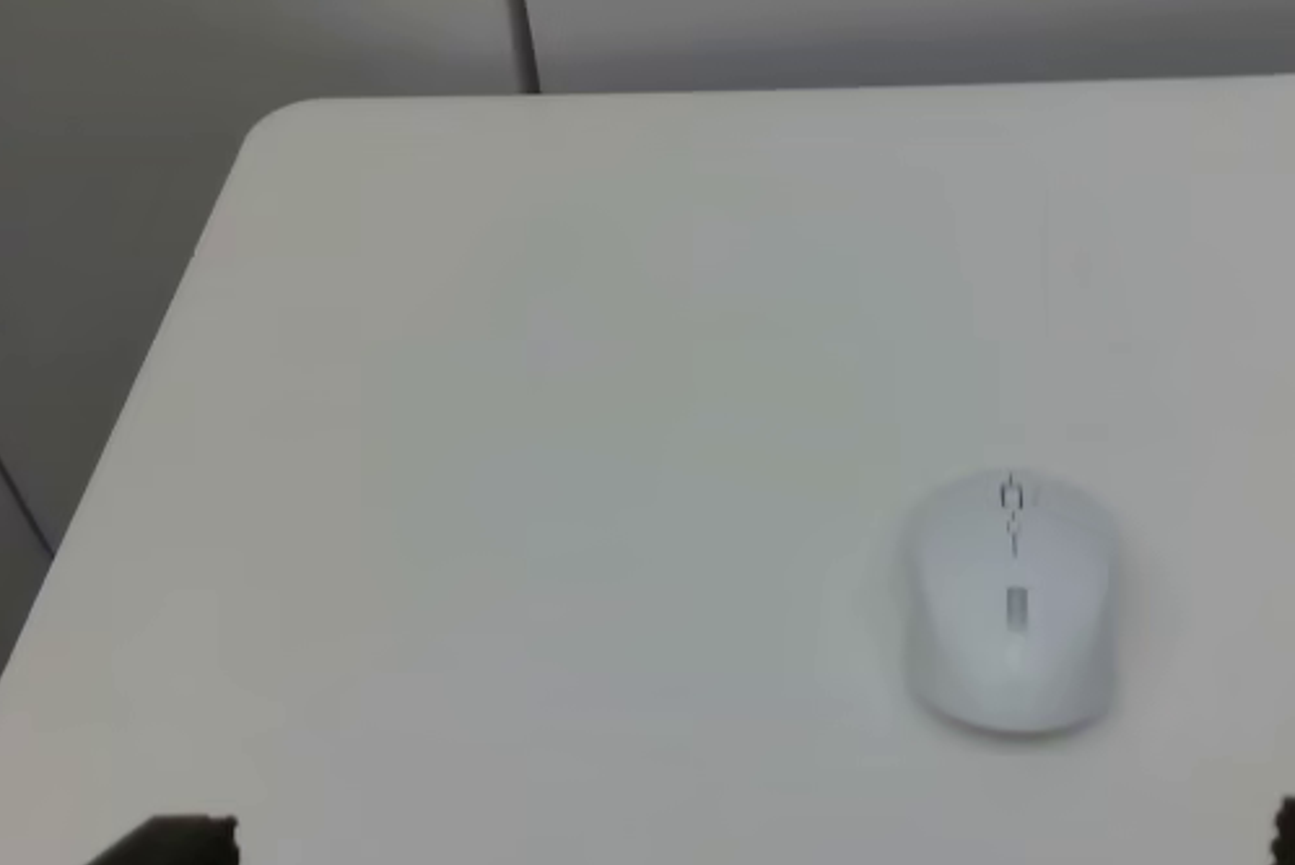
How far into the scene is the mouse, counting from the camera? Use a full sentence. From the look of it, the mouse is 0.461 m from the camera.
Can you estimate how wide the mouse actually is? Use a full sentence. The breadth of the mouse is about 0.057 m.
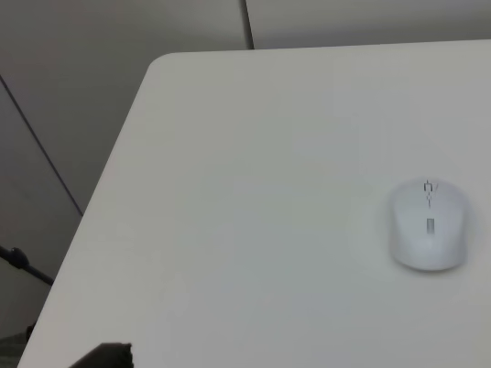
How far into the scene is the mouse, counting from the camera? Use a full sentence. From the look of it, the mouse is 0.455 m from the camera.
